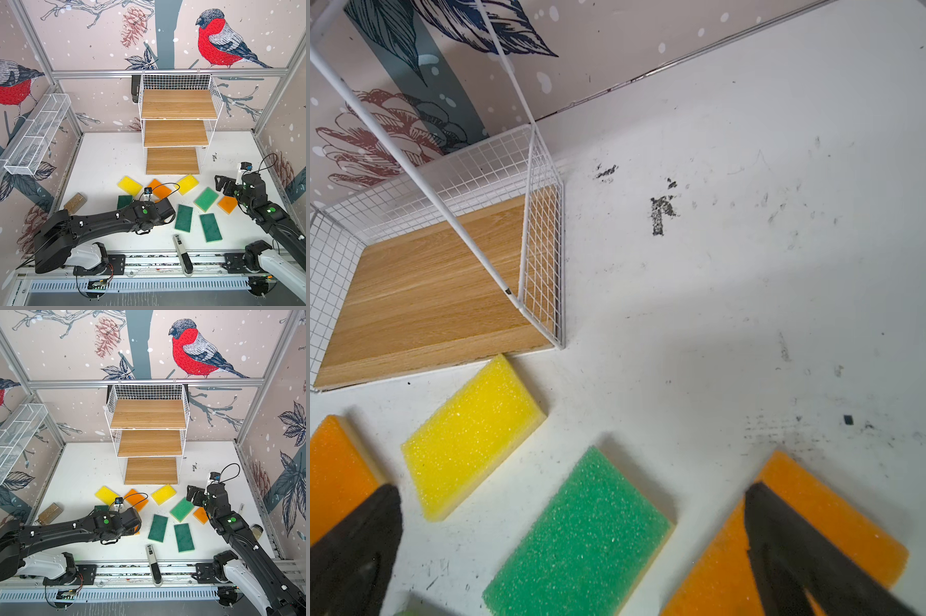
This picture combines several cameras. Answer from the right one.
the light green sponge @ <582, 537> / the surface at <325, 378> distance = 33.4 cm
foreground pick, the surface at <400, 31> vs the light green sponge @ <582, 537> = the light green sponge @ <582, 537>
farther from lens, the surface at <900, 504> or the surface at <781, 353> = the surface at <781, 353>
